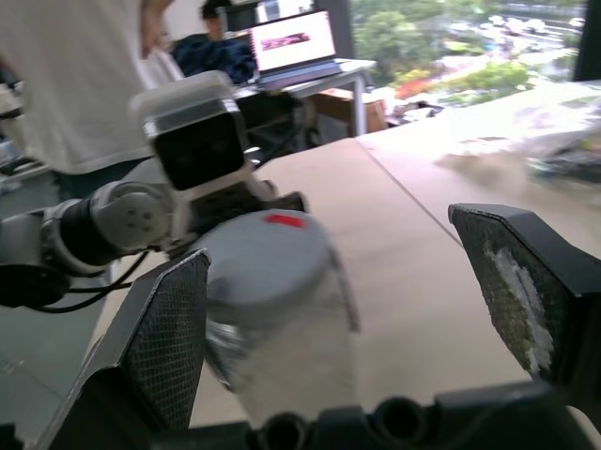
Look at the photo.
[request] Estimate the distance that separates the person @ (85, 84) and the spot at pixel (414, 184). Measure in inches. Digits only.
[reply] 34.5
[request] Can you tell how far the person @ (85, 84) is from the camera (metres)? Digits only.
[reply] 0.937
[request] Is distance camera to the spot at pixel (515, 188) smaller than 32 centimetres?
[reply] No.
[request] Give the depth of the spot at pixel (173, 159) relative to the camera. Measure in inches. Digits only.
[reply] 6.5
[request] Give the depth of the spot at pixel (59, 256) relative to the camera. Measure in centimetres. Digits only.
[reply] 28.3
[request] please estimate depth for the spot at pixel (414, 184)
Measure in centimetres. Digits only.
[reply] 51.3
